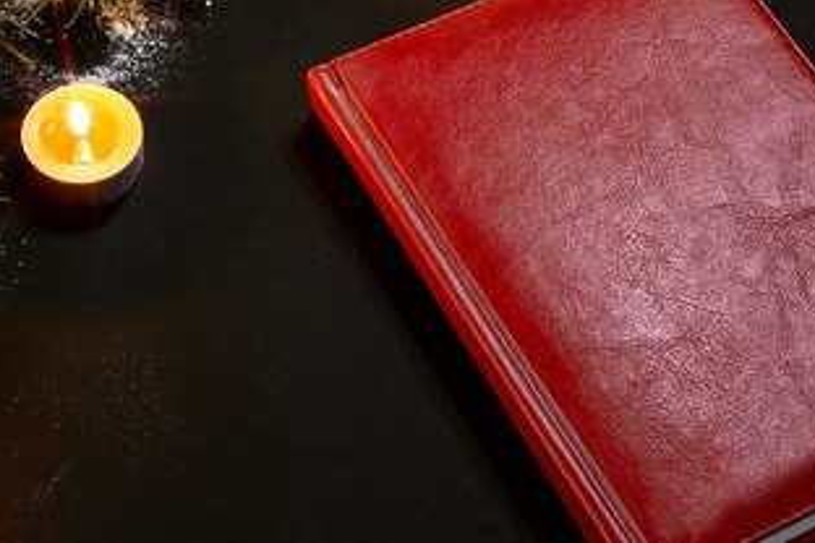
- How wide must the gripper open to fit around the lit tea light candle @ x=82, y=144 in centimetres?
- 4.1 centimetres
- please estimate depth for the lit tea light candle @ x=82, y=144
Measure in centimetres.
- 100.4 centimetres
